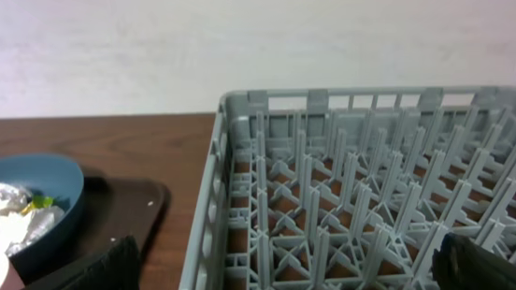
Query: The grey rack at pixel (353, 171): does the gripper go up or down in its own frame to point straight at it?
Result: down
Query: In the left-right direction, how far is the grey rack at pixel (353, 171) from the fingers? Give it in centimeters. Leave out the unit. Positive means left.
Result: -8.1
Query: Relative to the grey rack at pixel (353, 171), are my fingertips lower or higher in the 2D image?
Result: lower
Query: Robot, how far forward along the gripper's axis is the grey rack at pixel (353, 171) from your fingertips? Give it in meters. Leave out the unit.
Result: 0.243
